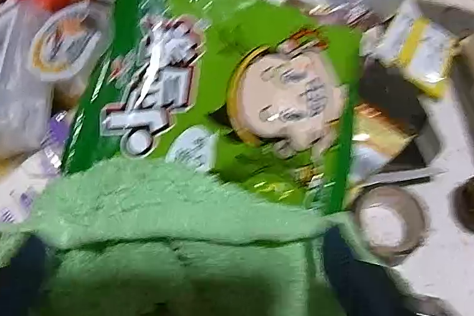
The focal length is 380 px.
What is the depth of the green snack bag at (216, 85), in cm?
17.8
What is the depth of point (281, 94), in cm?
15.6
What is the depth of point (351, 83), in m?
0.170
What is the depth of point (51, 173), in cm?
18.3
